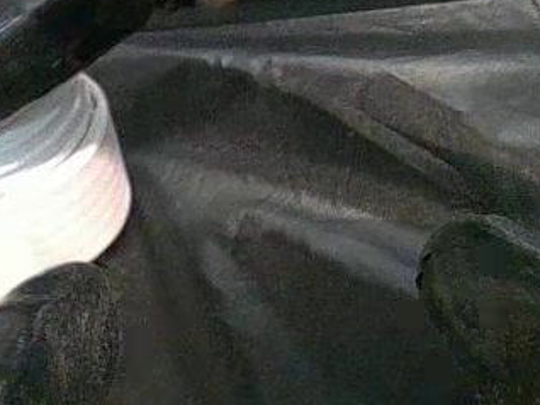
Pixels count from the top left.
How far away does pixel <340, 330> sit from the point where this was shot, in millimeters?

approx. 154 millimeters

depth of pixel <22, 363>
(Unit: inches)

approx. 2.7 inches

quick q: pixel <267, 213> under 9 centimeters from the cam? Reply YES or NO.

NO

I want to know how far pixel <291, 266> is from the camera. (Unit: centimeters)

approx. 16.7 centimeters

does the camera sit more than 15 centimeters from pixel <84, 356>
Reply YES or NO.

NO

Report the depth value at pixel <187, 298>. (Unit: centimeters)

approx. 16.4 centimeters

